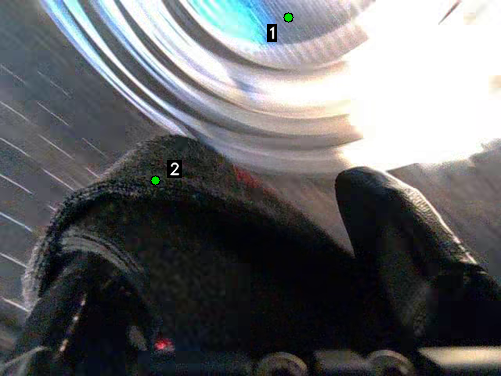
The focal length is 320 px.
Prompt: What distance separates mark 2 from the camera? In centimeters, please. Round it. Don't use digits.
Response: Six centimetres.

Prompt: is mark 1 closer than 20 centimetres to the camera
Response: Nope.

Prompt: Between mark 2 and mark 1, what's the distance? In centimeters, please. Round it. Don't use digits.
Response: Thirty-six centimetres.

